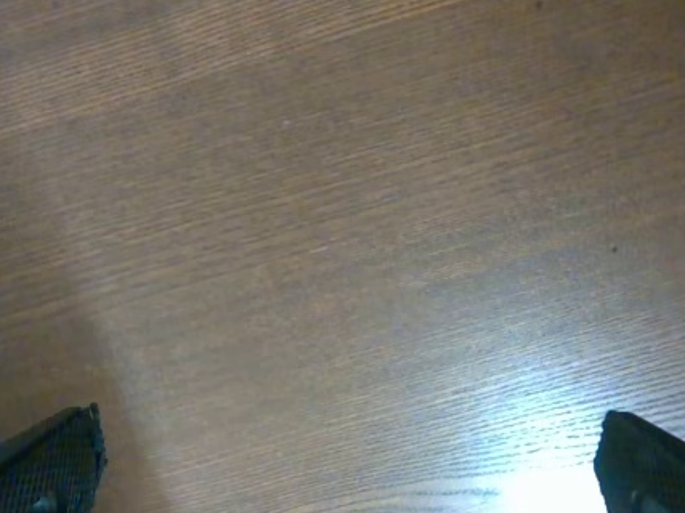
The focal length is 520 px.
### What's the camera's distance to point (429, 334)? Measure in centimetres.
29.1 cm.

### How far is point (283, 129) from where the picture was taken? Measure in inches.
11.0 in.

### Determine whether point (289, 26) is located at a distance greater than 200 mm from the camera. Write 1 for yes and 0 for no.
1

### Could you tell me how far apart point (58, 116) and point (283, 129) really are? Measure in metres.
0.122 m.

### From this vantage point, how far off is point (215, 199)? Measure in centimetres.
28.3 cm.

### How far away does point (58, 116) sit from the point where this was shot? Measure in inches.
11.0 in.

